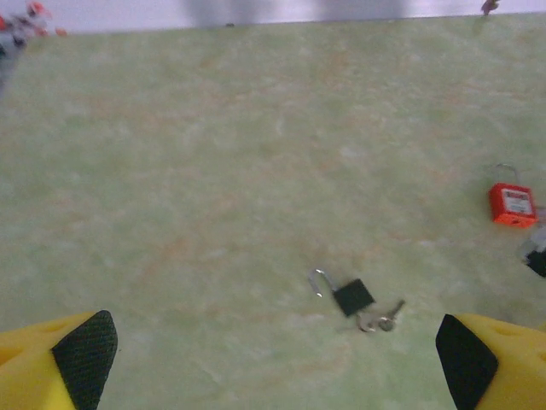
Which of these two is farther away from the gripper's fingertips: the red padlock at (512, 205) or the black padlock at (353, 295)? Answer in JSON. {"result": "red padlock"}
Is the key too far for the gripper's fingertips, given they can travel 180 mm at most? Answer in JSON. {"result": true}
